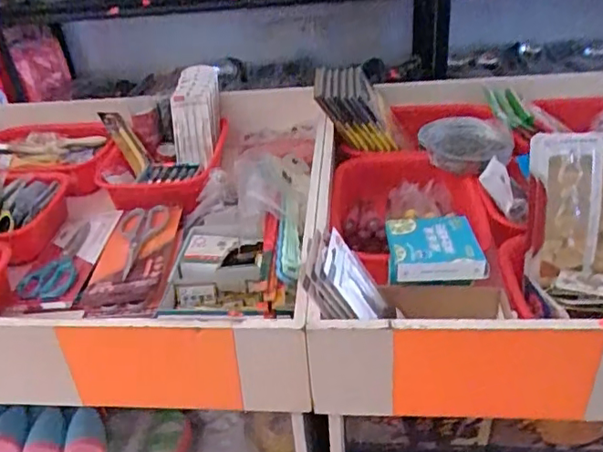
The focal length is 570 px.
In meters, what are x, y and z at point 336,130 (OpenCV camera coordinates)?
(0.068, -0.188, 1.133)

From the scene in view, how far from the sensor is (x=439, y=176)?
107.4 cm

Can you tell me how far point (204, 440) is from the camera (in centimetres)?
129.4

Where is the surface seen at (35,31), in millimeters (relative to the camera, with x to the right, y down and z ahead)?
(-917, -671, 1944)

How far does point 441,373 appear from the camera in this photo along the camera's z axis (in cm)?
69.2

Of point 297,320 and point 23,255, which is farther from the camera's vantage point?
point 23,255

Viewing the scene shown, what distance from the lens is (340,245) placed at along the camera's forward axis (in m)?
0.716

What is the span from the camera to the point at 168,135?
1.351 meters

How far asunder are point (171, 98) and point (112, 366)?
0.734 meters

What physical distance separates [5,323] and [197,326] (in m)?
0.243

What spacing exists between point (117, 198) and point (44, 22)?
1072 mm

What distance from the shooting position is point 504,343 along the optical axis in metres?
0.659

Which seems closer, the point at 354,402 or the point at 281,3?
the point at 354,402

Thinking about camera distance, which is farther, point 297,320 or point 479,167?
point 479,167

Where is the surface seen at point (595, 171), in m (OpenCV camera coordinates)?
(0.406, -0.075, 0.808)

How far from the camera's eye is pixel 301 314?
69.0cm

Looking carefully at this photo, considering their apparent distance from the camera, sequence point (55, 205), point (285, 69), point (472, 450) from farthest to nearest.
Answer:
point (285, 69) → point (55, 205) → point (472, 450)

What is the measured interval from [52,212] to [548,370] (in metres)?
0.884

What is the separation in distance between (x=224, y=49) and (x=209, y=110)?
868 millimetres

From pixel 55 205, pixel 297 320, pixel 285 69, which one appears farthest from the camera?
pixel 285 69

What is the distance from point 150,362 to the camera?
72.7cm

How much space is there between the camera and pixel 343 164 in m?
1.147

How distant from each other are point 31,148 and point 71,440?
65.1cm
